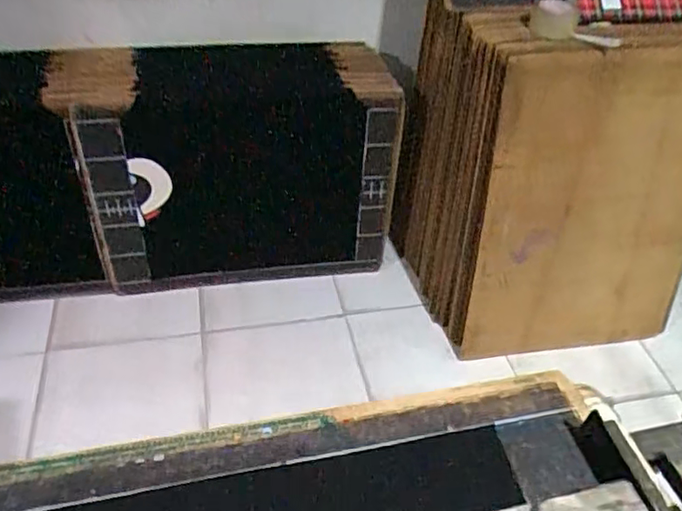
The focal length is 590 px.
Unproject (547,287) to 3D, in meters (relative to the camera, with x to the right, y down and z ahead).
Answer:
(0.538, 0.083, 1.547)

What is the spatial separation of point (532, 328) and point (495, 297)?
6.74 inches

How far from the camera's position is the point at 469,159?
1523 millimetres

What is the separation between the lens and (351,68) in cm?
147.4

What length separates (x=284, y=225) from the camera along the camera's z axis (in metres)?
1.806

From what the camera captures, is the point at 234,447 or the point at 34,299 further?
the point at 34,299

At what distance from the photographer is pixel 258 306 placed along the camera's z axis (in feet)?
5.561

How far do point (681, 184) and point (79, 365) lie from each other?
5.337 ft

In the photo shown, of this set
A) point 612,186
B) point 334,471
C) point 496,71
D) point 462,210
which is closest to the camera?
point 334,471

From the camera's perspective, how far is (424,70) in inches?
58.15

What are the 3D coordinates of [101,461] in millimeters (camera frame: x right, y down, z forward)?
(-221, 190, 540)

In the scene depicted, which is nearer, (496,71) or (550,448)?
(550,448)

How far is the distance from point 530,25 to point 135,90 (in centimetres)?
94.3

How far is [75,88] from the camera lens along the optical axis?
1.368 m

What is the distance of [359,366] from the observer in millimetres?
1619

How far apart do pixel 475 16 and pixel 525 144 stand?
0.308 metres

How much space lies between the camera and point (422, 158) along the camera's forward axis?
5.415ft

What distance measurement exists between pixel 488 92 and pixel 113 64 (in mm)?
878

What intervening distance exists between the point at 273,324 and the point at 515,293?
2.189ft

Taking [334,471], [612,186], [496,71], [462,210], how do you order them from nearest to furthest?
[334,471] < [496,71] < [612,186] < [462,210]

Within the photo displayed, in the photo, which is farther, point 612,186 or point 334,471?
point 612,186

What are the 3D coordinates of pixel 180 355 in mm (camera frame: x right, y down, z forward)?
(-441, 274, 1608)

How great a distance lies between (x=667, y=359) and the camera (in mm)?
1649
